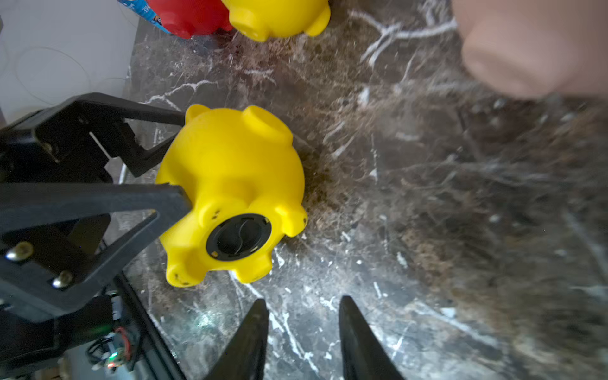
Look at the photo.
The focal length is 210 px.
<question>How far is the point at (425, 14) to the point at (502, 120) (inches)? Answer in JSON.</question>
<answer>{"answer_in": 3.5}</answer>
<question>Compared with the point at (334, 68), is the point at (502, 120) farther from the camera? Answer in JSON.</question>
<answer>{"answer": false}</answer>
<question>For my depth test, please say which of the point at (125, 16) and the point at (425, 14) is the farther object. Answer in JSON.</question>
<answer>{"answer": "point at (125, 16)"}</answer>
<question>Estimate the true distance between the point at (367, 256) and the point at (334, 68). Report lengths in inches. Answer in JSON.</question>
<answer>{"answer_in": 6.0}</answer>
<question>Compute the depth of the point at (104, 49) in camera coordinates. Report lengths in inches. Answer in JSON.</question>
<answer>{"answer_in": 19.2}</answer>
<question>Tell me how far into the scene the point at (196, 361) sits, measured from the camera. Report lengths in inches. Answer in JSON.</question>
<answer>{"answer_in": 10.2}</answer>
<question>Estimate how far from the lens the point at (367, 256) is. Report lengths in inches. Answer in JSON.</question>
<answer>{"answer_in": 6.2}</answer>
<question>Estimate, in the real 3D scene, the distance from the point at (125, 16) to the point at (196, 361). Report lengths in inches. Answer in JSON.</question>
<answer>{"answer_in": 27.0}</answer>
